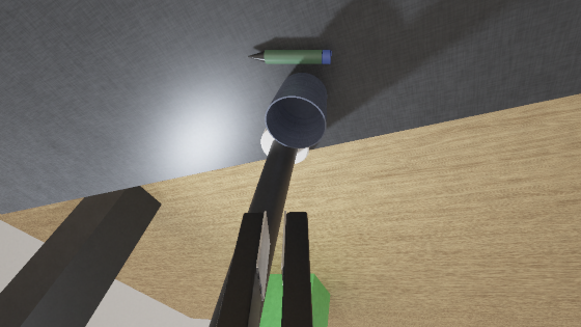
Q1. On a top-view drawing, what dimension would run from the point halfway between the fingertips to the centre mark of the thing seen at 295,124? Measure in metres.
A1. 0.138

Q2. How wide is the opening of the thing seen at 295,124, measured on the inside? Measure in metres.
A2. 0.084

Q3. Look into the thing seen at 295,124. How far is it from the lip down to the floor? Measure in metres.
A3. 0.070

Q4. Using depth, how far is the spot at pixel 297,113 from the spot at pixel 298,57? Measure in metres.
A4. 0.096

